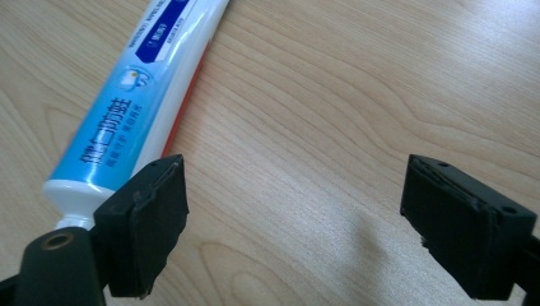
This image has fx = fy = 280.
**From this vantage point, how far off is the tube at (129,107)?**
11.8 centimetres.

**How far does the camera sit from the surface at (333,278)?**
Close to 11.7 centimetres.

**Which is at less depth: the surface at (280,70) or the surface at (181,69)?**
It looks like the surface at (181,69) is nearer.

